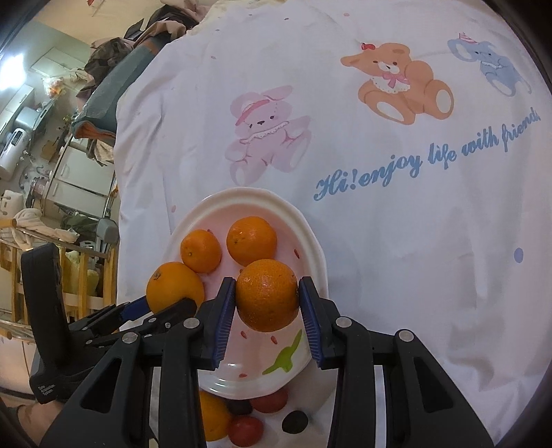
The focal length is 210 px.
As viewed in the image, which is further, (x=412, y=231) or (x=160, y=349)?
(x=412, y=231)

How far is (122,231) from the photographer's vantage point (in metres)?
0.301

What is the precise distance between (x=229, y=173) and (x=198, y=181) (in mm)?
50

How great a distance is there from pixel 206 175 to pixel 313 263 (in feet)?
0.577

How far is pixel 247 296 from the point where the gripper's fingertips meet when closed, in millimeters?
25

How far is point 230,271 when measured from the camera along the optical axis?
20.9cm

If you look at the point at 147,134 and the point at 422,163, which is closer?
the point at 422,163

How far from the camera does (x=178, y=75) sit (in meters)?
0.415

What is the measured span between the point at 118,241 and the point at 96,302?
2.010ft

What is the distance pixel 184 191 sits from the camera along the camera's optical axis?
0.266 meters

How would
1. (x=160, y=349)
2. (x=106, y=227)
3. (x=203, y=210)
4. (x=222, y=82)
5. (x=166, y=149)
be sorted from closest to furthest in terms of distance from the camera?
(x=160, y=349) → (x=203, y=210) → (x=222, y=82) → (x=166, y=149) → (x=106, y=227)

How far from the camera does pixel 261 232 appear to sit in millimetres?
171

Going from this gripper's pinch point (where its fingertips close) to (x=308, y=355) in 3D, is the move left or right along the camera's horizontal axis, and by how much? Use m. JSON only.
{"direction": "right", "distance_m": 0.027}

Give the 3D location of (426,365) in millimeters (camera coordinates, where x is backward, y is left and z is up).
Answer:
(-45, -53, -46)

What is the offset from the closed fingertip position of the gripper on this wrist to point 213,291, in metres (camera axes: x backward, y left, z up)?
(-0.085, 0.059, -0.029)

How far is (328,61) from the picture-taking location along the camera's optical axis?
0.641 ft

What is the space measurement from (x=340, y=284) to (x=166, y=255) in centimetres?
19.6

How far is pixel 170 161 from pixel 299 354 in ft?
1.031

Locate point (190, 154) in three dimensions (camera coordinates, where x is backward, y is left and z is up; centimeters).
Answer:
(-27.8, 11.0, 10.7)

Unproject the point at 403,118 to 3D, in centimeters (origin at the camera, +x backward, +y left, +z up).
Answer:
(-14.2, -12.0, 9.9)

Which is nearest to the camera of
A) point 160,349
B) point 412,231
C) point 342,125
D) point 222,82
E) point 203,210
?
point 160,349

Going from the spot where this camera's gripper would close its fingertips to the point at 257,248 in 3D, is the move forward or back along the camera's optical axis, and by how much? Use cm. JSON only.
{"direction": "forward", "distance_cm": 3.9}

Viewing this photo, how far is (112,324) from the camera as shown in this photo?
0.156 m

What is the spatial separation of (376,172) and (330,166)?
40mm

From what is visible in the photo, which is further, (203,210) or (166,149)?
(166,149)

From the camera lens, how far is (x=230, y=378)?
0.521 ft

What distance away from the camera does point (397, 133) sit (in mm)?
143
